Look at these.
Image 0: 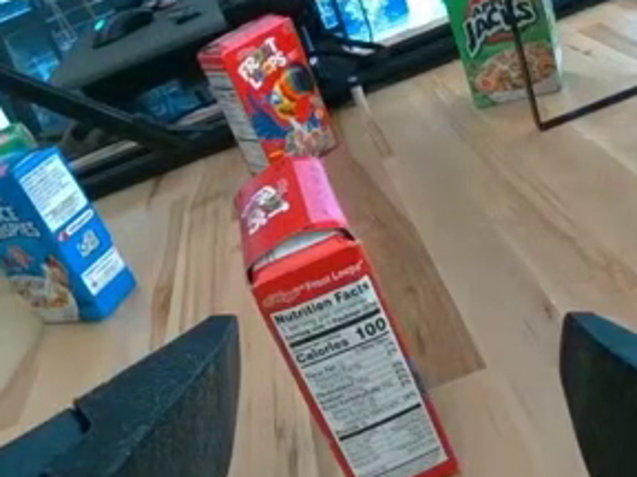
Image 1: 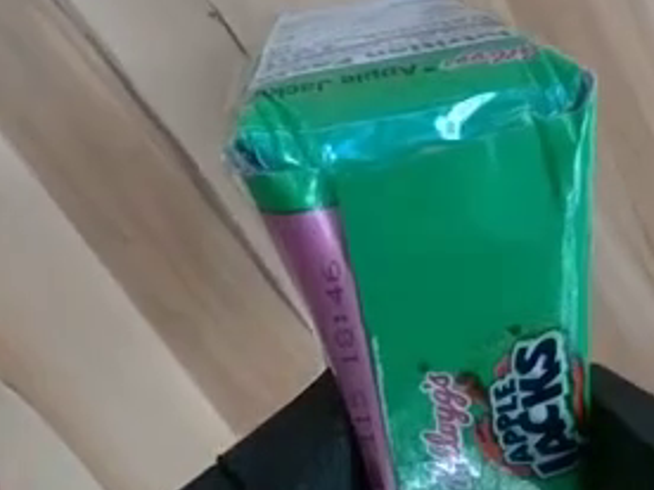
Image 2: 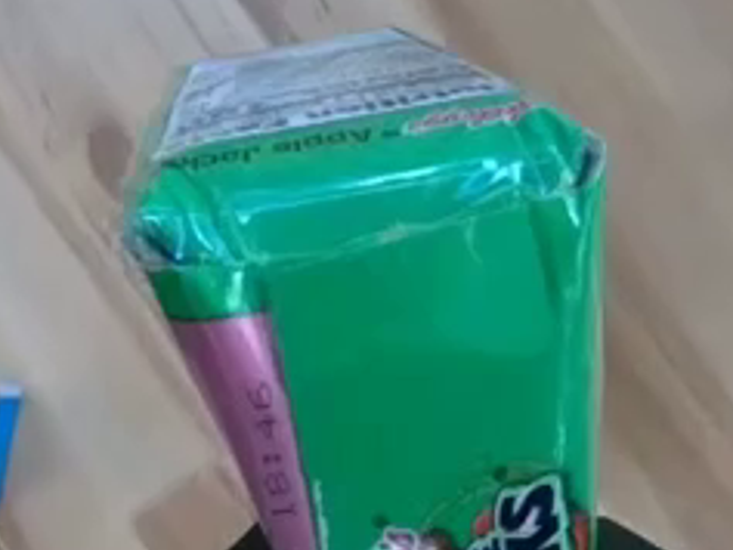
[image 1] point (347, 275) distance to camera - 0.088 m.
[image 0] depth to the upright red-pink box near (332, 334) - 0.247 m.
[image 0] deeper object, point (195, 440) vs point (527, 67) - Point (527, 67).
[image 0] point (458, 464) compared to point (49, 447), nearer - Point (49, 447).
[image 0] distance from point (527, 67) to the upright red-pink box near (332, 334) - 0.357 m.
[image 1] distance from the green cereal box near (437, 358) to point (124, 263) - 0.180 m.
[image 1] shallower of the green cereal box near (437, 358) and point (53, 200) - The green cereal box near (437, 358).
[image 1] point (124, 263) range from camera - 0.252 m.
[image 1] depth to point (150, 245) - 0.250 m.
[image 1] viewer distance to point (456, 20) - 0.118 m.
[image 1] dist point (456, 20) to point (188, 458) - 0.202 m.
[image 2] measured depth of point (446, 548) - 0.089 m.
